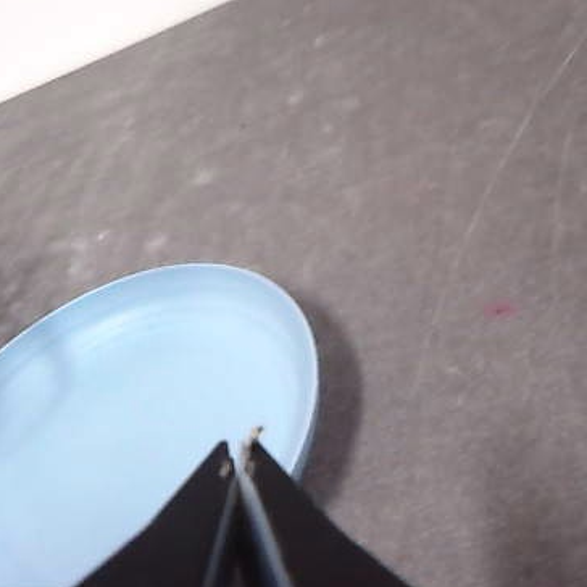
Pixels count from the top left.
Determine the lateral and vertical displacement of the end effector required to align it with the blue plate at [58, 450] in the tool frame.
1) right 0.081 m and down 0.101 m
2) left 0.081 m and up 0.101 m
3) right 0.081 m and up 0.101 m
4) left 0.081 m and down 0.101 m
4
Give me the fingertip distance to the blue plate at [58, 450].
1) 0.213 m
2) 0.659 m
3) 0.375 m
1
